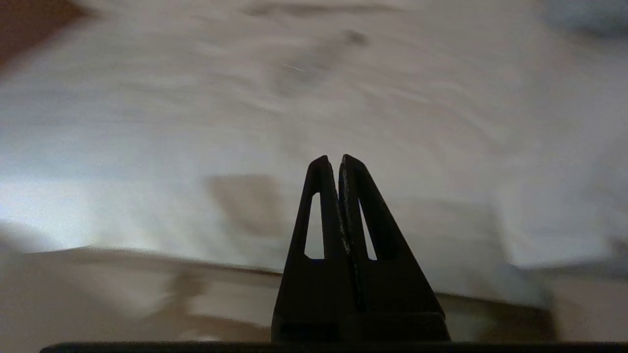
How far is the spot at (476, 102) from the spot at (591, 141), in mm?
175
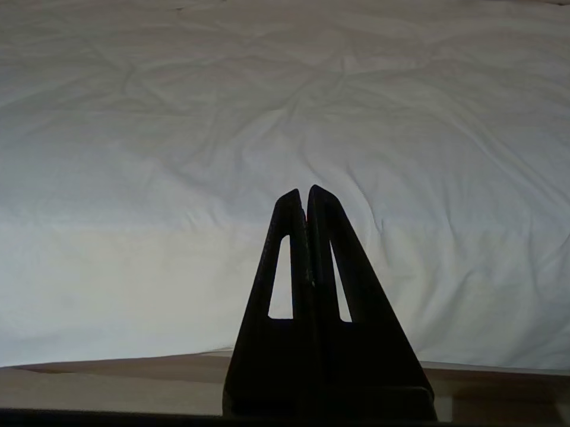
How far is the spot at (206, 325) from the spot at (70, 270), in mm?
167
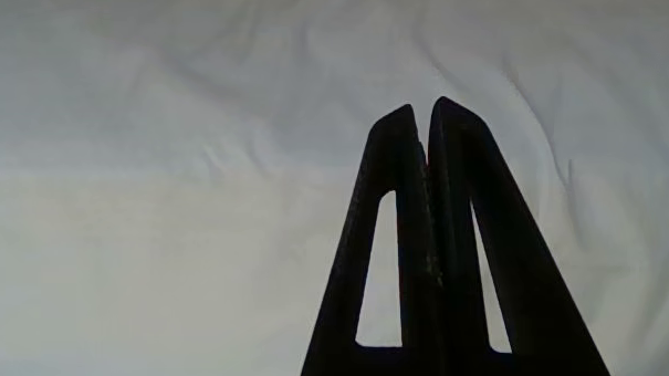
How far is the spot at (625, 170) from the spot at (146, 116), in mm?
259
